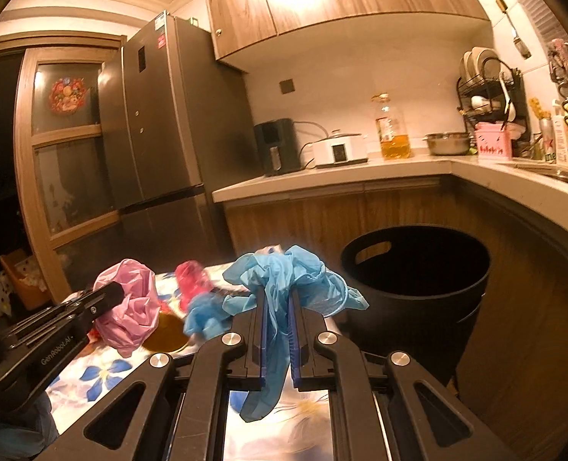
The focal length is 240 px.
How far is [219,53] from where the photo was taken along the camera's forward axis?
0.989 meters

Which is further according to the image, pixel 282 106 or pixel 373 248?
pixel 282 106

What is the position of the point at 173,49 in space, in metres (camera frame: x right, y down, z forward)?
(-0.493, -0.833, 0.746)

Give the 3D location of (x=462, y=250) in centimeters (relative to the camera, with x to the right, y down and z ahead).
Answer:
(28.6, 3.0, 29.8)

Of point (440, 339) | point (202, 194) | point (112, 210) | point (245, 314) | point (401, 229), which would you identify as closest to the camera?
point (245, 314)

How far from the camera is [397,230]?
387 millimetres

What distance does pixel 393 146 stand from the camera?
99.7 cm

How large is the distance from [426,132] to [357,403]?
4.731ft

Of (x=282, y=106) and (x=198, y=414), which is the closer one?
(x=198, y=414)

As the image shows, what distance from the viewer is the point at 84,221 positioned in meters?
1.041

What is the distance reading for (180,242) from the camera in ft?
3.401

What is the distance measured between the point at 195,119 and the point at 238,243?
614 mm

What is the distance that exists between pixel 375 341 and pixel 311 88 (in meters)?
1.399

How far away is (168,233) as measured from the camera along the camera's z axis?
1047mm

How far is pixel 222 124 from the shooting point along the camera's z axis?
1.112 m

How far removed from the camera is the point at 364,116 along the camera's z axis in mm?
1184

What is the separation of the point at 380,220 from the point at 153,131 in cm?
103.3

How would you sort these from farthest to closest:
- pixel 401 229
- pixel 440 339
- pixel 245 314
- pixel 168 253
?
pixel 168 253 > pixel 401 229 > pixel 440 339 > pixel 245 314

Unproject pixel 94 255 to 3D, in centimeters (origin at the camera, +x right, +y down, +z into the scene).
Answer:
(-114.8, 14.4, 108.3)

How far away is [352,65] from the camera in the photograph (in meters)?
1.094

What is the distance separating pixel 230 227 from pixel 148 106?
71.9 cm

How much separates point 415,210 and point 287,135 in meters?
0.772

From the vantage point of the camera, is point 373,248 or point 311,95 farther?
point 311,95
